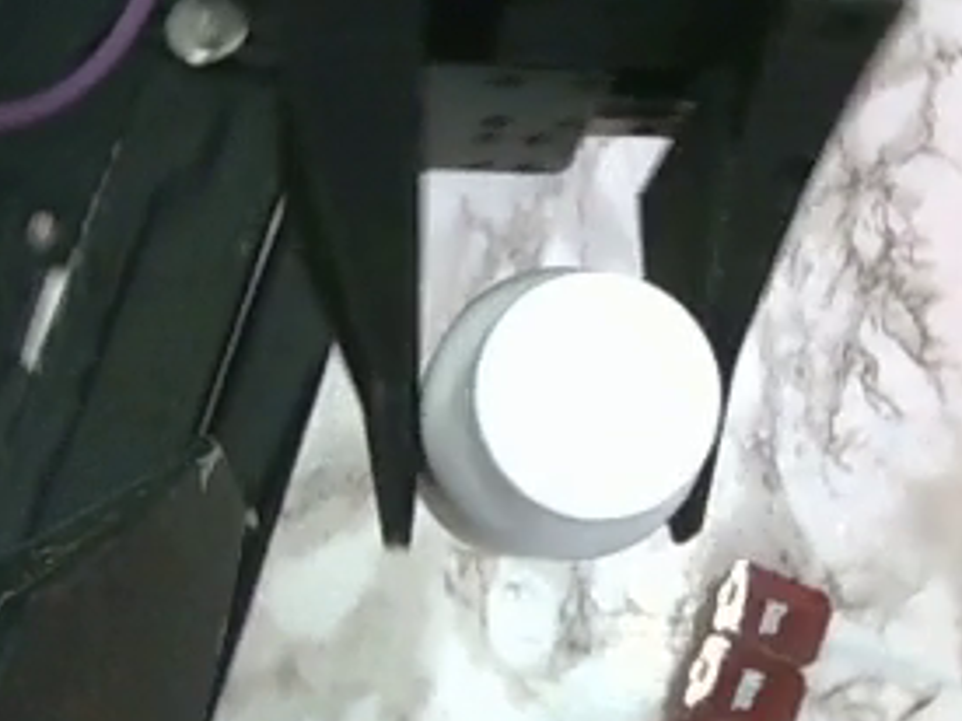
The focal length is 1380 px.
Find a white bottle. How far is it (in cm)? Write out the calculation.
Location: (571, 393)
Opposite edges: (421, 414), (718, 414)
Span in pixels = 718 - 421 = 297 px
Actual span ≈ 4.8 cm
Depth = focal length · actual span / span in pixels = 1380 · 4.8 / 297 = 22.3 cm
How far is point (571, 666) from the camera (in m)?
0.486
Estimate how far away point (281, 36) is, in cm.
20.3
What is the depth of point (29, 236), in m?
0.497
